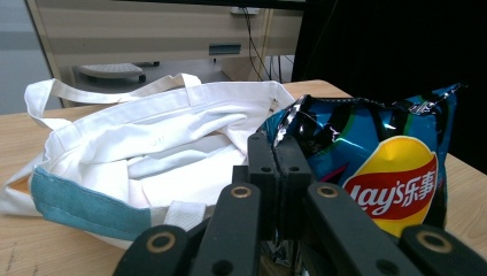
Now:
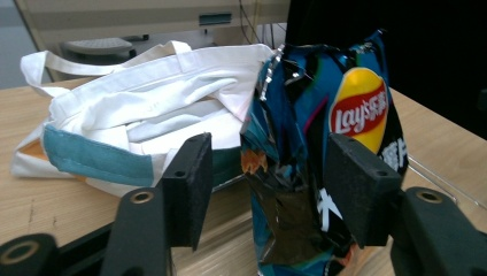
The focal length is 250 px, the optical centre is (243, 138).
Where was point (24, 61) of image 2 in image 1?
[29, 90]
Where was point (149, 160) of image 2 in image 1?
[148, 214]
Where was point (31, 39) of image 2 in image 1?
[46, 62]
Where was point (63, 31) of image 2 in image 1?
[77, 56]
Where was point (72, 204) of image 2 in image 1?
[59, 249]
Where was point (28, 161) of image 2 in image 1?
[16, 197]
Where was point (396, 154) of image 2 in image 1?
hidden
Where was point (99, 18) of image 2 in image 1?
[113, 45]
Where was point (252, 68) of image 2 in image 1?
[263, 104]
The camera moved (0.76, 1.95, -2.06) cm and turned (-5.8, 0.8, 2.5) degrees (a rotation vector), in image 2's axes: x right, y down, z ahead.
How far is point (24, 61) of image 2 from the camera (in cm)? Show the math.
In image 1: (29, 90)
Lens distortion: small
Corrected for the turn = (29, 90) rotated by (5.8, -0.8, -2.5) degrees = (15, 72)
Parallax in y = 72 - 61 = 11 px
Pixels from centre = 72 - 138 = -66 px
Depth = (focal length * move down - pixels from centre * move ahead) / parallax = (250 * 1.95 - (-66) * (-2.06)) / 11 = (487.5 - 135.96) / 11 = 351.54 / 11 = 32.0 cm
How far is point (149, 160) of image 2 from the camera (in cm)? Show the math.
In image 1: (148, 214)
Lens distortion: small
Corrected for the turn = (148, 214) rotated by (5.8, -0.8, -2.5) degrees = (149, 191)
Parallax in y = 191 - 160 = 31 px
Pixels from centre = 191 - 138 = 53 px
Depth = (focal length * move down - pixels from centre * move ahead) / parallax = (250 * 1.95 - 53 * (-2.06)) / 31 = (487.5 - (-109.18)) / 31 = 596.68 / 31 = 19.2 cm
